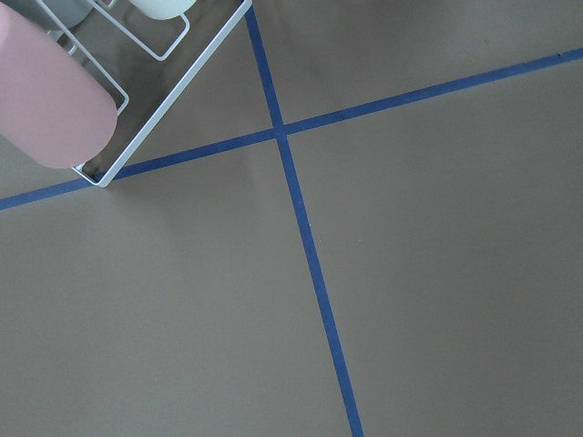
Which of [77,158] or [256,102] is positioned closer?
[77,158]

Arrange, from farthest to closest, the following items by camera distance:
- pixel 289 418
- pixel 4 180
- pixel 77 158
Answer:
pixel 4 180
pixel 289 418
pixel 77 158

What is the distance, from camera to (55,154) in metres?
0.314

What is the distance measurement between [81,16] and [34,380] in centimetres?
32.6

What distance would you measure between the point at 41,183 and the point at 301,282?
0.854 feet

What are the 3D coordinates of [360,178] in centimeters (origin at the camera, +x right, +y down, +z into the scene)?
(6.2, -3.8, 38.7)

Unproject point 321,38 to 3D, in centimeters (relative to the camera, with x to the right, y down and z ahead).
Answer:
(2.7, -17.1, 39.7)

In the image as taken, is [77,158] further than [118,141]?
No

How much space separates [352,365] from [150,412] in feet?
0.604

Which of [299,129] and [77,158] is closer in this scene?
[77,158]

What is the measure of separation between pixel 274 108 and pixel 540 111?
0.243 meters

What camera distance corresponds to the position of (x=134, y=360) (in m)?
0.381

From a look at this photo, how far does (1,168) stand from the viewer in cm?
39.8

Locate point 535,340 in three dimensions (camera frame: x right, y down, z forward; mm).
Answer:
(214, 105, 372)

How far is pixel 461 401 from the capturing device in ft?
1.214

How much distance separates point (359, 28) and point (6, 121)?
0.986 feet

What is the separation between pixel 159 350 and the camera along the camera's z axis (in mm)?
381

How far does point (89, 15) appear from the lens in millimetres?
404

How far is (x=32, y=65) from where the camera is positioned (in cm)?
26.8

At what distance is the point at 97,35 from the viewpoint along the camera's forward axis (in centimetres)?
40.3

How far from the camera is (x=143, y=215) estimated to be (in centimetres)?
39.0

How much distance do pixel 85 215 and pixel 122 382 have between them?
6.15 inches

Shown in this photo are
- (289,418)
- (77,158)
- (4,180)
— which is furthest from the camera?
(4,180)
